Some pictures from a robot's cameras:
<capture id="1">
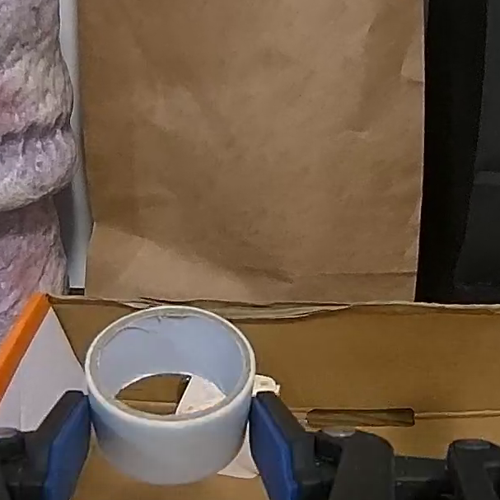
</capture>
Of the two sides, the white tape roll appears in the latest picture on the left.
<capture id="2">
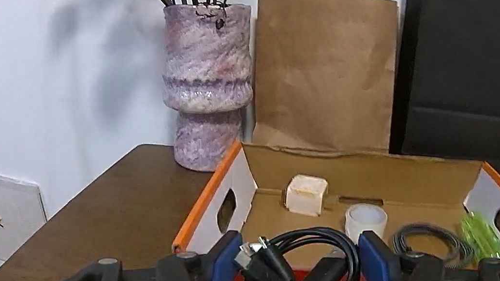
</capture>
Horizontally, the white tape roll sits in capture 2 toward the right.
